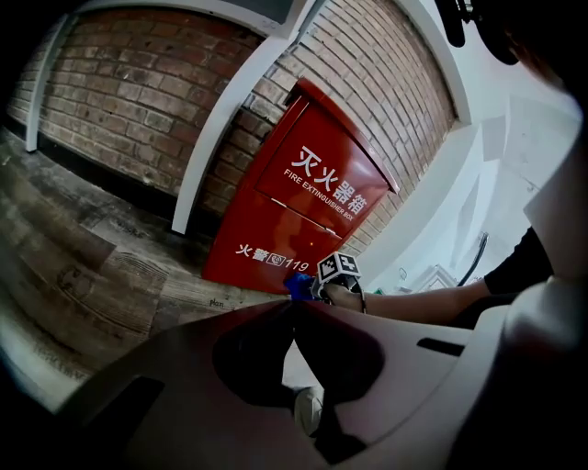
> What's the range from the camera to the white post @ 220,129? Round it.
The z-distance from the camera to the white post @ 220,129 is 28 cm.
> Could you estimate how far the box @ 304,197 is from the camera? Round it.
The scene depth at the box @ 304,197 is 29 cm.
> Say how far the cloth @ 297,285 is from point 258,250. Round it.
The real-world distance between the cloth @ 297,285 and point 258,250 is approximately 18 cm.
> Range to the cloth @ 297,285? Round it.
The distance from the camera to the cloth @ 297,285 is 42 cm.
